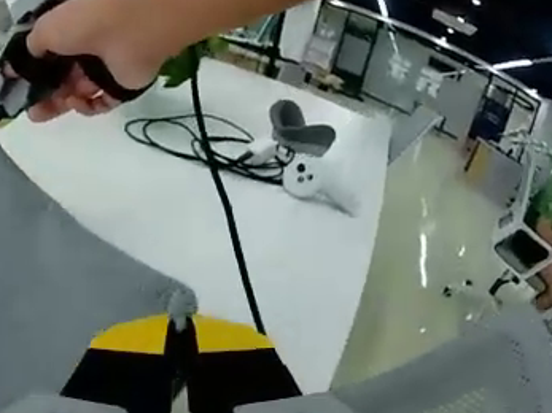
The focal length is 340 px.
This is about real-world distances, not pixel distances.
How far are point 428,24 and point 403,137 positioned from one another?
5697mm

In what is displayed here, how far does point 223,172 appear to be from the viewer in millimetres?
538

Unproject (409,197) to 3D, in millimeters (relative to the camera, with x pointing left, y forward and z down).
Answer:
(-1430, 3386, -53)

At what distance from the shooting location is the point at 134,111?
0.633 meters

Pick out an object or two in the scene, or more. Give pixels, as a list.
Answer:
- black cable [221, 191]

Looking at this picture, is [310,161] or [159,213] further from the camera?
[310,161]

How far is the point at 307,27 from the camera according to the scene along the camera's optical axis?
5.769 metres

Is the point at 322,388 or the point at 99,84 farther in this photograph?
the point at 322,388

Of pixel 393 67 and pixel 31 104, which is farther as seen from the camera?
pixel 393 67

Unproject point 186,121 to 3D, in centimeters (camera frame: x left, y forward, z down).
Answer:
(18.7, 68.3, -18.1)

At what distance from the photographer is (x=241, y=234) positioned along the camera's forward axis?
0.410 m

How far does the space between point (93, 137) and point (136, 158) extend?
9.1 cm

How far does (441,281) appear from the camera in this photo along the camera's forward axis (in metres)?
2.213

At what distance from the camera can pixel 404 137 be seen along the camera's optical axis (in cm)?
114.8

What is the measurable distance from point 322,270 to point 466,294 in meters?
2.317

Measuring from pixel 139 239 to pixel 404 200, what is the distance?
326.1 centimetres

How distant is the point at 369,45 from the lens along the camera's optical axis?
5.835m

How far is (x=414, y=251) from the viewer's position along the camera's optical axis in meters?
2.469
